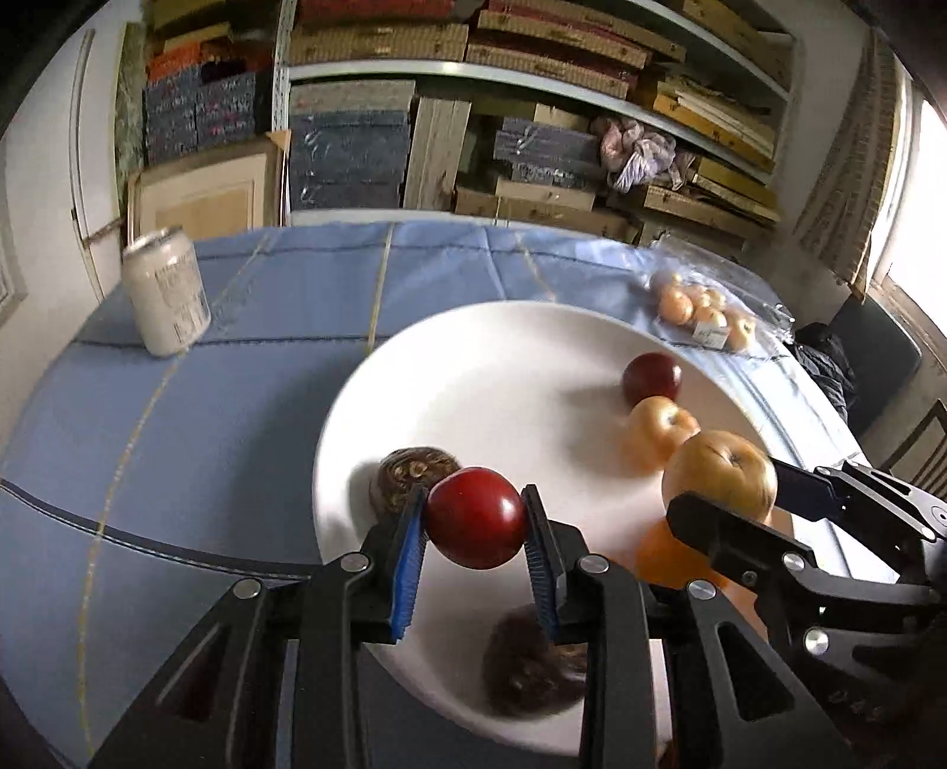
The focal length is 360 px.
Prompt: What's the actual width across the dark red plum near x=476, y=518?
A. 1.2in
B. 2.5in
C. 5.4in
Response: A.

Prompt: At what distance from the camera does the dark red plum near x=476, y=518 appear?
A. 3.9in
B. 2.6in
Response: A.

